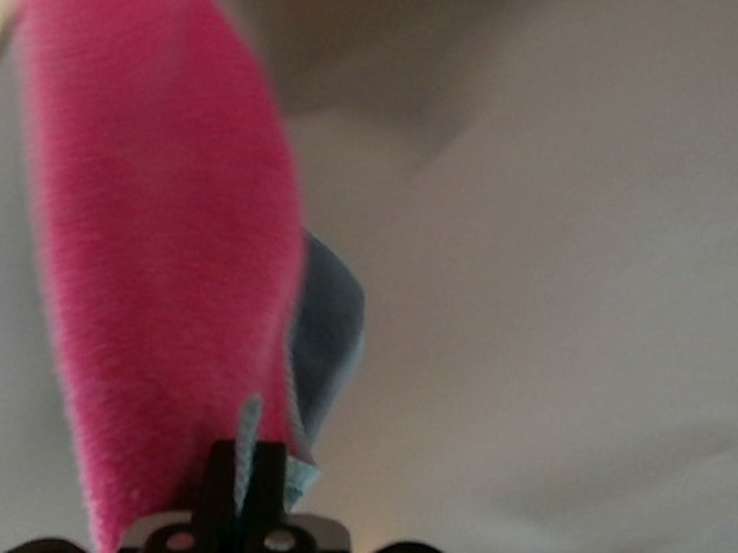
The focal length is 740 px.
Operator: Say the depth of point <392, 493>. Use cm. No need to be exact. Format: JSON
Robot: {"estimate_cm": 60}
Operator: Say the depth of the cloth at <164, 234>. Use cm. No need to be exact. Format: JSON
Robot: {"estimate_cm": 17}
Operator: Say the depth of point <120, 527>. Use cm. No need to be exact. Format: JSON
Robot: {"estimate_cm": 15}
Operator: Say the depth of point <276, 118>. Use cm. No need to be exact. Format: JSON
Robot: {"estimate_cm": 21}
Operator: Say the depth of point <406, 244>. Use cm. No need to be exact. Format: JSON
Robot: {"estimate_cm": 39}
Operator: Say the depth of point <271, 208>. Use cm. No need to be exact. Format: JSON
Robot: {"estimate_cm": 19}
